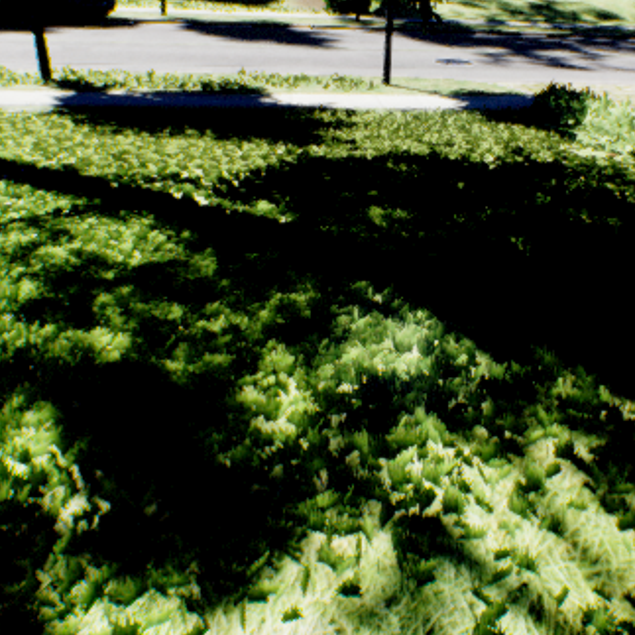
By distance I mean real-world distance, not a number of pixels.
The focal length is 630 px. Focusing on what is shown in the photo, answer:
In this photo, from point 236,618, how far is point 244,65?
15.4 metres

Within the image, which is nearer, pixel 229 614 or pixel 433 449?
pixel 229 614

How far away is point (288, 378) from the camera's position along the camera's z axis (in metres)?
3.21

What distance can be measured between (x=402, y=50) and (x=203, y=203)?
48.2 ft

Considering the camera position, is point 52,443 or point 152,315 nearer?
point 52,443

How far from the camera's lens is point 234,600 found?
7.11 ft

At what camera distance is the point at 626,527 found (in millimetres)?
2261

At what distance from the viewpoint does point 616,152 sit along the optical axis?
859 cm

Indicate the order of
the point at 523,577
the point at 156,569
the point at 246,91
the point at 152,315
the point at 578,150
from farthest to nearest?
the point at 246,91 > the point at 578,150 > the point at 152,315 > the point at 156,569 > the point at 523,577

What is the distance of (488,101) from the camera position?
12.4 meters

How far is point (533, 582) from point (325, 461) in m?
0.87

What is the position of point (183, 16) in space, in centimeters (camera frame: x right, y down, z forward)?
(-489, -1104, 2256)

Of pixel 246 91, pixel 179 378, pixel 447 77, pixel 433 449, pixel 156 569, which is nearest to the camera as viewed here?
pixel 156 569

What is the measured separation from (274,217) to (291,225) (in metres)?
0.25

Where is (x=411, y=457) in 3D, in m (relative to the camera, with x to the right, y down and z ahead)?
(0.39, 0.54, 2.60)

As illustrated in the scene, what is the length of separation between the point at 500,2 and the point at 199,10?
14.7m

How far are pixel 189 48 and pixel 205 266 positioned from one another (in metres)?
15.3

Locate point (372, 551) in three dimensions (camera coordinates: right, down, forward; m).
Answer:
(0.20, 0.77, 2.30)

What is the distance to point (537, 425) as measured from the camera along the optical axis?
278 cm

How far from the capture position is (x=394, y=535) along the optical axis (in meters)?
2.28

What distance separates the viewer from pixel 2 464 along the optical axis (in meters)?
2.72

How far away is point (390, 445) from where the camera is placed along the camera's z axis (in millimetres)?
2647

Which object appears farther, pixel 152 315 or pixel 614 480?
pixel 152 315
